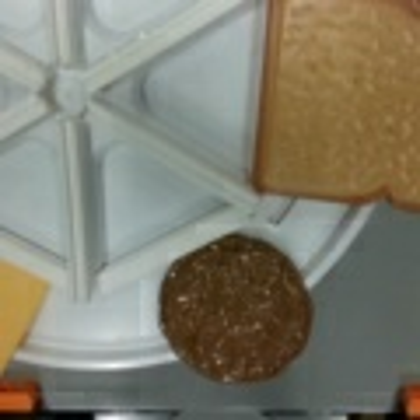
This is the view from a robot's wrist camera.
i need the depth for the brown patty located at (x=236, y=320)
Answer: 25 centimetres.
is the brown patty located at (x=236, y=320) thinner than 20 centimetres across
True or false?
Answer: True.
